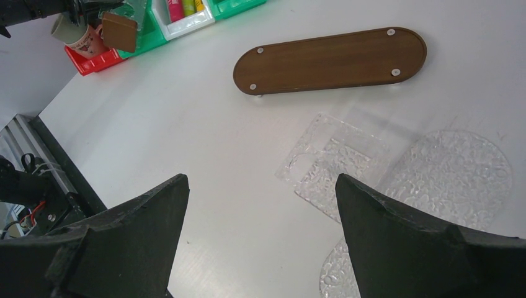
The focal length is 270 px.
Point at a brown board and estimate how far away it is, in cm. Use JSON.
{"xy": [373, 57], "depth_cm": 40.4}
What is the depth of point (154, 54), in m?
0.62
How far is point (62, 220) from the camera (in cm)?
51.1
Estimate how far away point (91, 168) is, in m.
0.55
